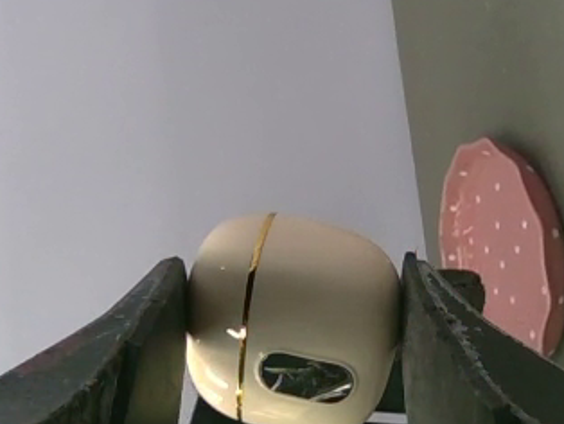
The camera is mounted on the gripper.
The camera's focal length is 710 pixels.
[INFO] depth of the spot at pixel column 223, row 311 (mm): 142
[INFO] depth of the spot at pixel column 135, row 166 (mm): 802
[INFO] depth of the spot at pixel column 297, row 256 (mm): 143
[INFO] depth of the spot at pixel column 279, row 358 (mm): 141
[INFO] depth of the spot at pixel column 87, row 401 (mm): 79
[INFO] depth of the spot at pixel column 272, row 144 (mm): 822
